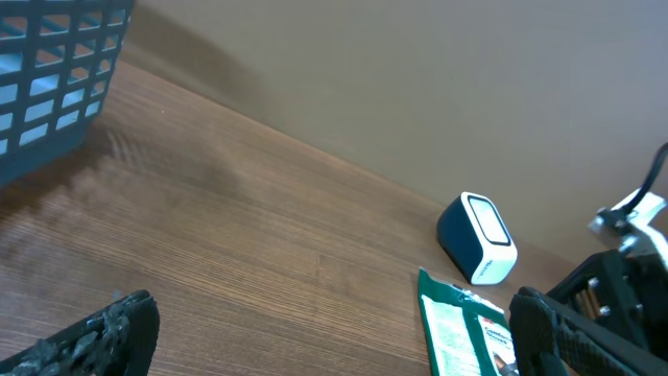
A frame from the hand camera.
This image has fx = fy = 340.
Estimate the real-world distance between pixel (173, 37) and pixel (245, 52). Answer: 11.2 centimetres
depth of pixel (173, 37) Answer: 52.5 centimetres
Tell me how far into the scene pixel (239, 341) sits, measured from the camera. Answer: 25.8 centimetres
